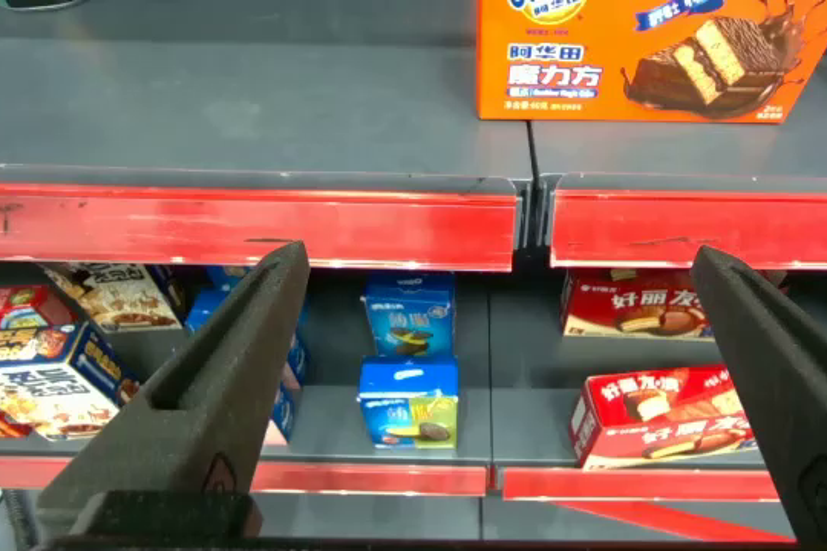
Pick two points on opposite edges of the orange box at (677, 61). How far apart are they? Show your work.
Actual span ≈ 17.0 cm
Edges: (478, 61), (817, 61)
Apparent span = 817 − 478 = 339 px
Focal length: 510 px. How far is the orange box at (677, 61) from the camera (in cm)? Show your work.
Distance = focal length × actual span / apparent span = 510 × 17.0 / 339 = 25.6 cm
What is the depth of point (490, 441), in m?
0.588
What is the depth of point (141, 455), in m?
0.068
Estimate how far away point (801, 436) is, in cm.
8.4
